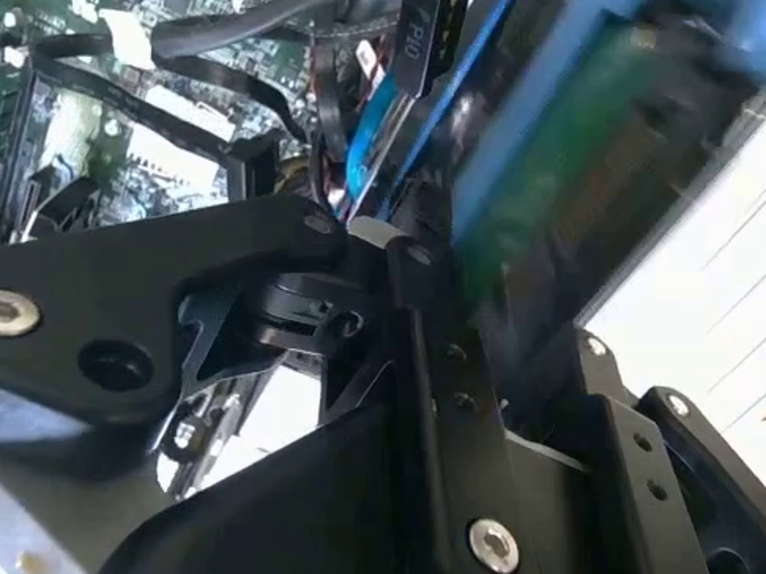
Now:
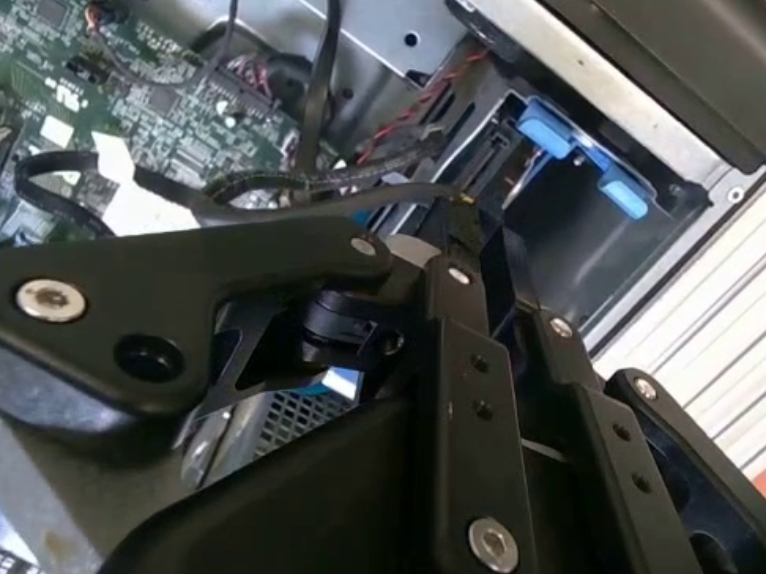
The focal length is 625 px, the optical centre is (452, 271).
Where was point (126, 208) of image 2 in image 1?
hidden
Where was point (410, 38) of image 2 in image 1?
out of view
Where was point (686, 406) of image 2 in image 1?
[747, 293]
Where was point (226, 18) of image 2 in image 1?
out of view
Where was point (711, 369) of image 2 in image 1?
out of view
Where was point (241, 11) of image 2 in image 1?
out of view
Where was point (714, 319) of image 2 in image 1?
out of view
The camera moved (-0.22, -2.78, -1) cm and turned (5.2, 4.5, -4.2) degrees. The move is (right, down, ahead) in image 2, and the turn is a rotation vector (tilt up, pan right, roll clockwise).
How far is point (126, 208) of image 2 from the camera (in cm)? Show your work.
Match in image 1: hidden, so can't triangulate
Depth by eye ≈ 31.7 cm
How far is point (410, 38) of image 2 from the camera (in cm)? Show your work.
Match in image 1: out of view, so can't triangulate
Depth by eye ≈ 22.4 cm
